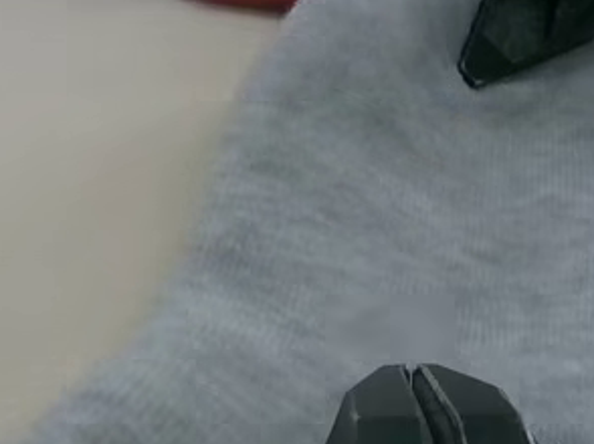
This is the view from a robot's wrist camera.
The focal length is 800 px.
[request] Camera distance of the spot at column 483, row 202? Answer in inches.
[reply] 5.6 inches
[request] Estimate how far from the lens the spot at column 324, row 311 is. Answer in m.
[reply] 0.114 metres
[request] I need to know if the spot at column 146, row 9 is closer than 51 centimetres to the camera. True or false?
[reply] True
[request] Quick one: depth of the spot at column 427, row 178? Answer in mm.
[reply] 143 millimetres
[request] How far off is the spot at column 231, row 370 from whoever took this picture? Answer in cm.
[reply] 10.0 centimetres
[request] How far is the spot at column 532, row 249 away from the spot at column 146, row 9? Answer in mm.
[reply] 163 millimetres
